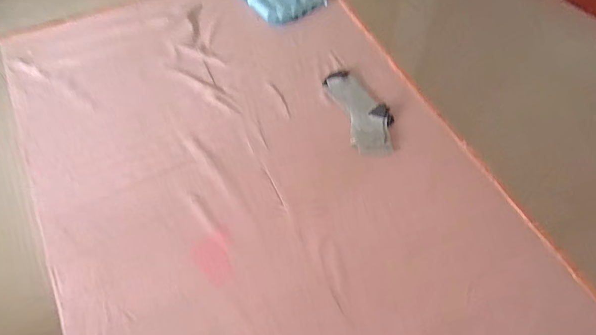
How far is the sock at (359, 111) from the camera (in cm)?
96.1
